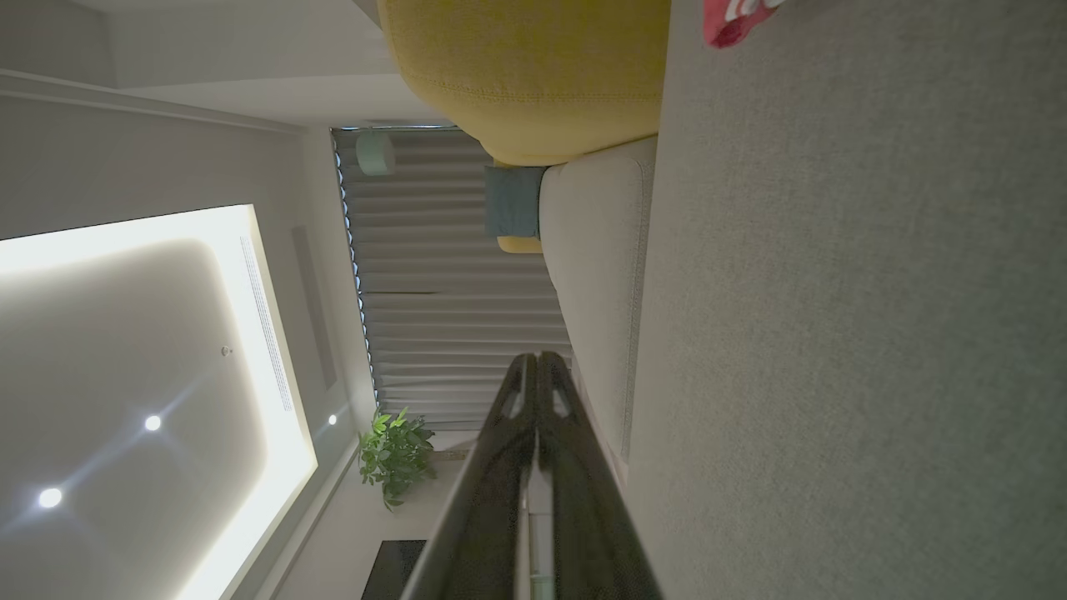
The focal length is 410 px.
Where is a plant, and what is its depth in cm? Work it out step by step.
Location: (394, 447)
Opposite edges: (363, 461), (428, 458)
Size in the image = √((428 - 363)² + (461 - 458)²) = 65 px
True size ≈ 56.4 cm
Distance = focal length × true size / size in the image = 410 × 56.4 / 65 = 355.8 cm
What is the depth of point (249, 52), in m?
1.582
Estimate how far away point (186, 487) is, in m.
2.398
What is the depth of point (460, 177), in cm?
357.7
